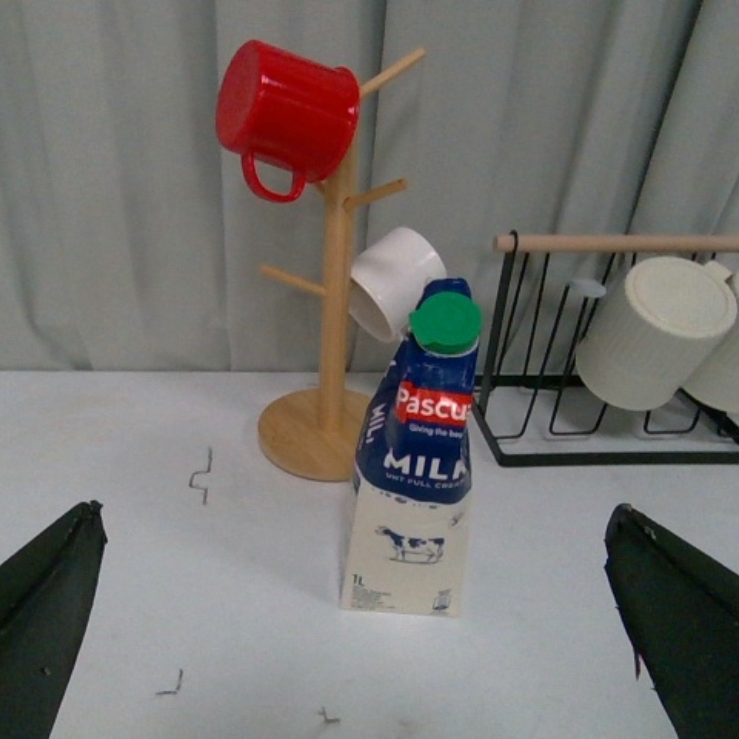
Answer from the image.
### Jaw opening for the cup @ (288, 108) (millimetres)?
Something like 90 millimetres.

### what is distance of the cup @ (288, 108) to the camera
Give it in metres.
Approximately 0.362 metres.

